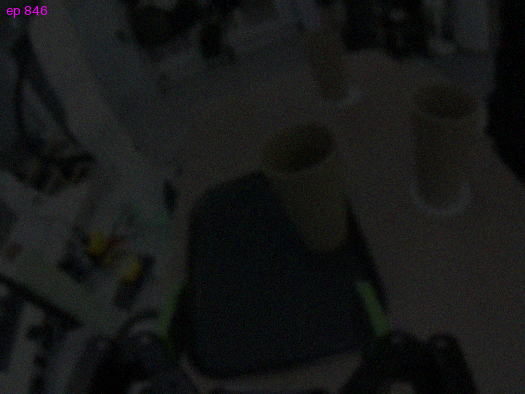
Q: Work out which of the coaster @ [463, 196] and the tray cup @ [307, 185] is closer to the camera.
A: tray cup
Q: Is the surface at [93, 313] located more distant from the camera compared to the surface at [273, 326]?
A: yes
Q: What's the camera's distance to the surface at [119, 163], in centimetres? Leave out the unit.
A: 69.4
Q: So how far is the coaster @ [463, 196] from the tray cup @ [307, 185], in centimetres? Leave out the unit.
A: 26.2
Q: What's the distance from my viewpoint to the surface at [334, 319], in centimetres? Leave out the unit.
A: 32.9
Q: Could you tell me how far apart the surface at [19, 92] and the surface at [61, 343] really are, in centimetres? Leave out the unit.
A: 64.8
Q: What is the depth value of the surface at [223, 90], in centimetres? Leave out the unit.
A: 300.6
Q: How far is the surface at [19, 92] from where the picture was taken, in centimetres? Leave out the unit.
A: 50.8
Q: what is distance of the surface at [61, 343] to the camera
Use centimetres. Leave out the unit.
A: 60.1
